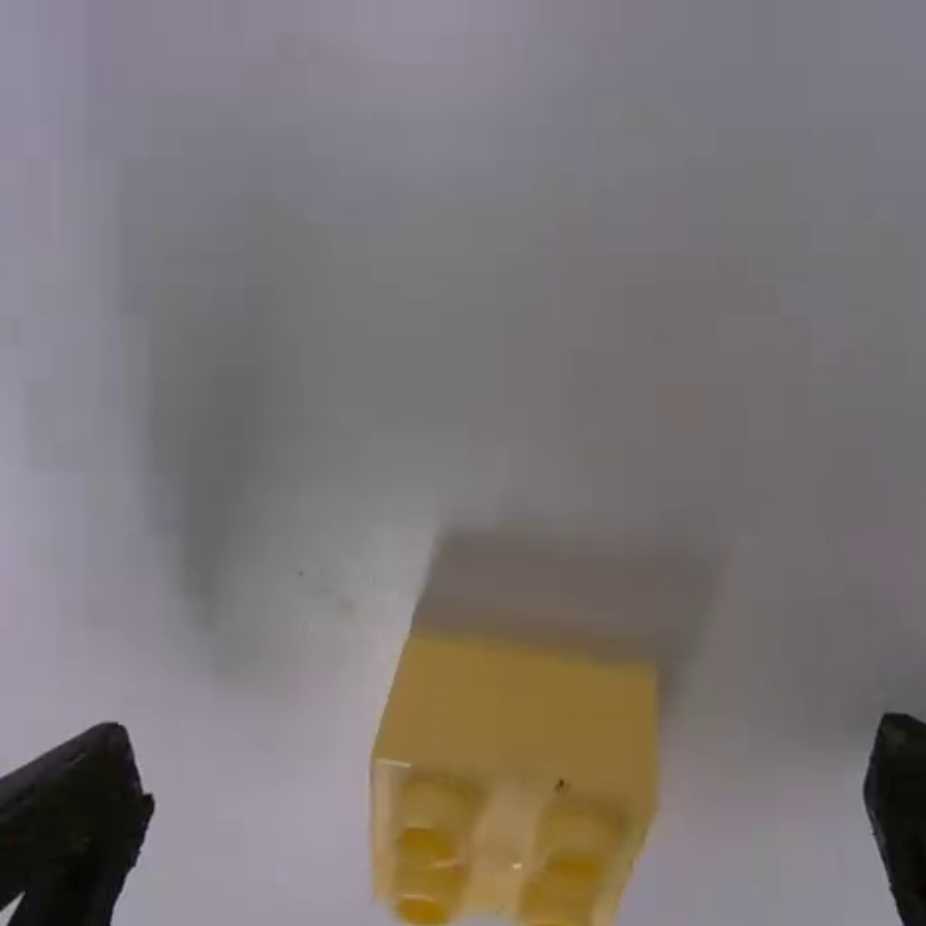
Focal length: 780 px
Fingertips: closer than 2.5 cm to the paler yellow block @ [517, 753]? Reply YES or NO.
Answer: YES
